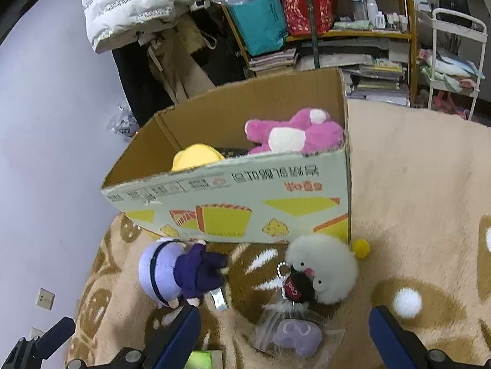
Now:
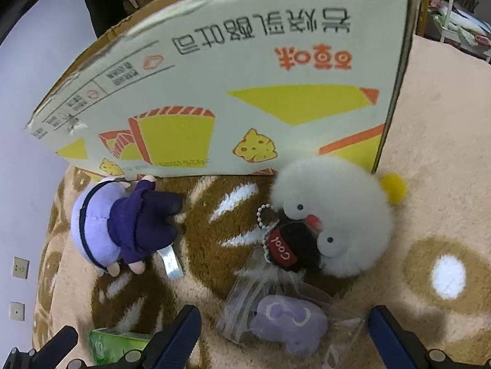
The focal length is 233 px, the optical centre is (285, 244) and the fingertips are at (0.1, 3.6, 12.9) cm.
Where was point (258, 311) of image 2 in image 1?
[278, 329]
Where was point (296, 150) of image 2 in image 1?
[299, 229]
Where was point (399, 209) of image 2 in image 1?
[366, 260]
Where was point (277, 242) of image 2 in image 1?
[289, 285]
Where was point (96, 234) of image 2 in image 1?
[164, 277]
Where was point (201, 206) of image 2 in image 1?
[239, 263]
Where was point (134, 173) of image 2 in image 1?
[188, 237]
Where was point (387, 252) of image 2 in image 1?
[357, 289]
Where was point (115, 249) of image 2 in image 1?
[177, 288]
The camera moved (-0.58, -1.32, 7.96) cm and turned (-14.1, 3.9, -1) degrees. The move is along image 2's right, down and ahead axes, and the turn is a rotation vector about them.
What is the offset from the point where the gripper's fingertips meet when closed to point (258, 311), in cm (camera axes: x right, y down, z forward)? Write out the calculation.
In image 1: (278, 329)
Lens distortion: too large to triangulate
Depth by eye ≈ 12.5 cm
Right of the camera = (x - centre x) · depth / focal length = (258 - 285) · 12.5 / 233 = -1.4 cm
Down from the camera = (y - centre y) · depth / focal length = (311 - 244) · 12.5 / 233 = 3.6 cm
Offset = (right, down, depth) - fingertips = (-1.4, 3.6, 12.5) - (0.1, 3.6, 12.9) = (-1.5, 0.0, -0.4) cm
Between the fingers? yes
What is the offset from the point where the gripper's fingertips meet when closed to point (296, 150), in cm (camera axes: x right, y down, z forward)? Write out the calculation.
In image 1: (299, 229)
Lens distortion: too large to triangulate
Depth by eye ≈ 11.1 cm
Right of the camera ≈ 0.6 cm
Down from the camera ≈ -4.7 cm
Offset = (right, down, depth) - fingertips = (0.6, -4.7, 11.1) - (0.1, 3.6, 12.9) = (0.5, -8.3, -1.8) cm
Between the fingers? no
